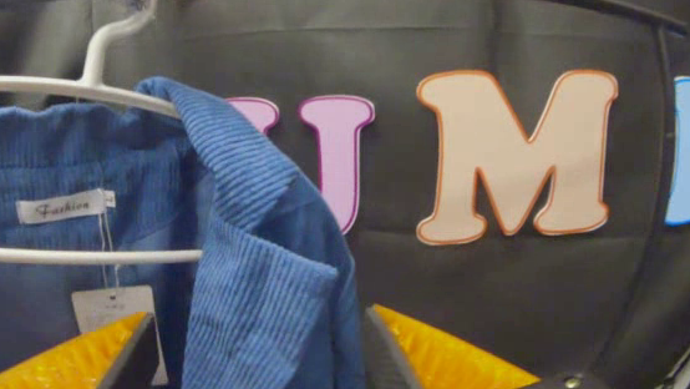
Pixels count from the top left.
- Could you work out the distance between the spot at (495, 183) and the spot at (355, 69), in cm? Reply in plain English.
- Somewhere around 31.3 cm.
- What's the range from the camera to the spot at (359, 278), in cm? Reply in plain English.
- Close to 69.6 cm.
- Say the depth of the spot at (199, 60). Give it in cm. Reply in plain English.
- About 69.1 cm from the camera.
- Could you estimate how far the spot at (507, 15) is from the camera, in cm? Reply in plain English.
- Around 56.6 cm.
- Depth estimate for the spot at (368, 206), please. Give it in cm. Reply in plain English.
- About 67.0 cm from the camera.
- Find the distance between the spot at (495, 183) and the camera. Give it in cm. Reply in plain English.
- 61.4 cm from the camera.
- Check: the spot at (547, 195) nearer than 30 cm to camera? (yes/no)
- No.
